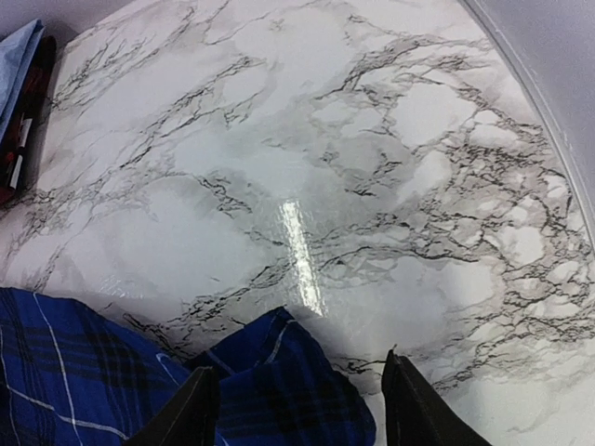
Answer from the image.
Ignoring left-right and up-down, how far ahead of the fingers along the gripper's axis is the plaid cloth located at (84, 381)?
3.8 centimetres.

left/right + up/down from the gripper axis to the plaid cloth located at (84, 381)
Left: 13.5 centimetres / down: 7.7 centimetres.

